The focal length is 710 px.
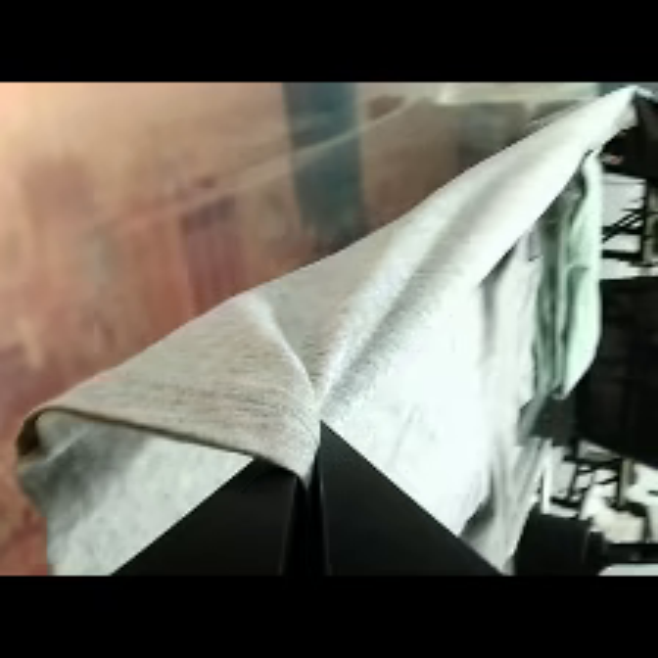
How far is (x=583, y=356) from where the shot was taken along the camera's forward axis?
101.9cm

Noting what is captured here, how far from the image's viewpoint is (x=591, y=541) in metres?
0.805

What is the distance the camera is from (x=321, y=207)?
0.378 m

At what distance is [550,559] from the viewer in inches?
31.43

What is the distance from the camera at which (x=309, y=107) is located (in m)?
0.355

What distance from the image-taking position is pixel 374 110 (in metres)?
0.416

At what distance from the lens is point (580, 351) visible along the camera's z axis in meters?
1.003

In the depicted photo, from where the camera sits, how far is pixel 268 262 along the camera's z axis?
33.9 centimetres
